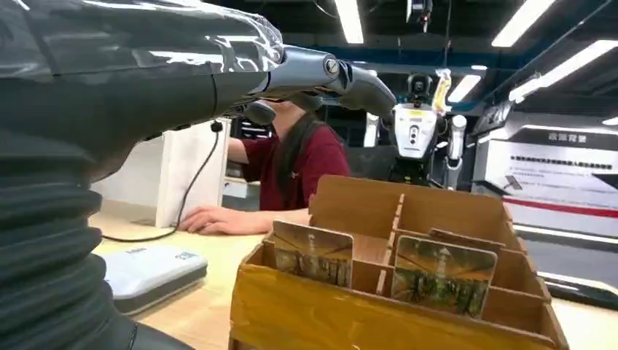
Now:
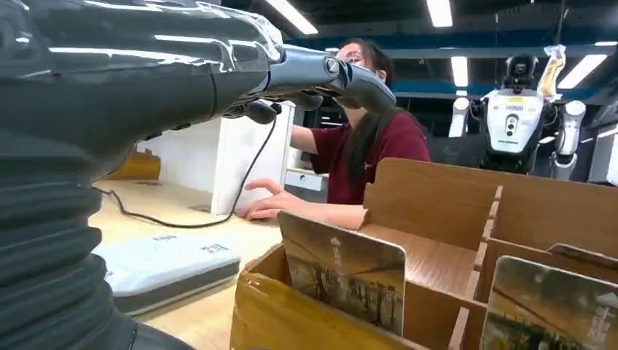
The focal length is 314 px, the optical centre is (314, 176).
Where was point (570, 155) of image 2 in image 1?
[457, 159]
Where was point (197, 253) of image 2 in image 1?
[173, 260]
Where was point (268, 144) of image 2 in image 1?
[212, 156]
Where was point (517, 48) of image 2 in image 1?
[415, 66]
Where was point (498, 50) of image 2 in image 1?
[400, 66]
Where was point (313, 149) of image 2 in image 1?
[245, 159]
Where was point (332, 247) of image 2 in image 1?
[309, 240]
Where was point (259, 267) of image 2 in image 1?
[250, 260]
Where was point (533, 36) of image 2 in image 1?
[428, 56]
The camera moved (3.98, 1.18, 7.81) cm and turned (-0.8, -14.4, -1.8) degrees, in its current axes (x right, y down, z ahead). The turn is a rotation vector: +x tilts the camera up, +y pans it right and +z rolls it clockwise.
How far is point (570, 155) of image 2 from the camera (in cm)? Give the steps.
Same point in image 1: (457, 159)
Lens distortion: small
With the camera's turn undone = (457, 159) rotated by (0.8, 14.4, 1.8) degrees = (568, 158)
Disparity in y = 158 - 155 = 3 px, too small to triangulate
Estimated depth ≈ 164.4 cm
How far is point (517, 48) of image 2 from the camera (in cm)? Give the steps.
Same point in image 1: (415, 66)
Lens distortion: small
With the camera's turn undone = (415, 66) rotated by (0.8, 14.4, 1.8) degrees = (517, 52)
Disparity in y = 52 - 48 = 4 px, too small to triangulate
Estimated depth ≈ 316.0 cm
